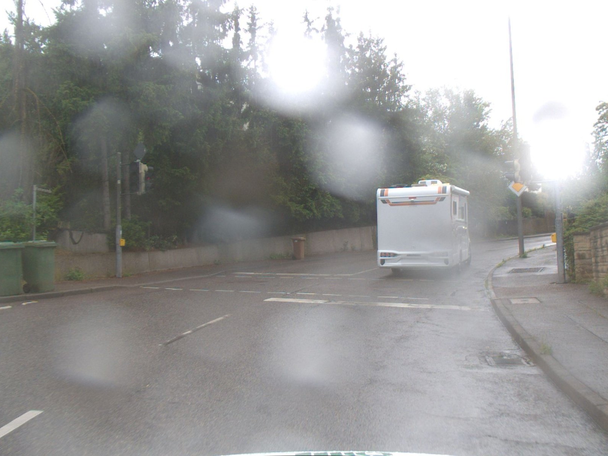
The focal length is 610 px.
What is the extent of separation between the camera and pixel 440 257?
17.4m

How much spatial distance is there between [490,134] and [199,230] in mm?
36915

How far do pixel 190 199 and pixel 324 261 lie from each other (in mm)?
7251

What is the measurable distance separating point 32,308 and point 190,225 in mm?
10827

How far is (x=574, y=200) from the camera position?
17.4 metres

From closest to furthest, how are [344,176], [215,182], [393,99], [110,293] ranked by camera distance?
[110,293], [215,182], [344,176], [393,99]

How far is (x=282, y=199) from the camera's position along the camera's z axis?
26.3 metres

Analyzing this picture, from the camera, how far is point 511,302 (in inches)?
454

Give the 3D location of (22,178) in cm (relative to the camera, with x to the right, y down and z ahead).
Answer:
(-754, -127, 1655)

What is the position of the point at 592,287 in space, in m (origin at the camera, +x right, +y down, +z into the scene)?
(5.67, 1.10, 11.97)

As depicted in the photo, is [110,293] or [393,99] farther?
[393,99]

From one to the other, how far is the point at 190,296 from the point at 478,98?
145ft

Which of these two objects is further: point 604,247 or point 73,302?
point 73,302

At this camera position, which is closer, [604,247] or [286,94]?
[604,247]

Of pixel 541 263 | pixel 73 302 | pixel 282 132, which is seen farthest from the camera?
pixel 282 132

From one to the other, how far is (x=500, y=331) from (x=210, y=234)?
16.9 m

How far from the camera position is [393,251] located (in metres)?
18.0

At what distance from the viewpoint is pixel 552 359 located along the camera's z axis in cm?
688

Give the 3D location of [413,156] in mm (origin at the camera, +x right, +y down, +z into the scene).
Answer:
(6933, -4328, 38764)

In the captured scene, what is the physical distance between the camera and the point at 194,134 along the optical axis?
2110cm

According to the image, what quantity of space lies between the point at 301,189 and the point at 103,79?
11.9m

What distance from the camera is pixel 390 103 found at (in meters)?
37.8

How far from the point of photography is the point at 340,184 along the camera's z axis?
102 ft
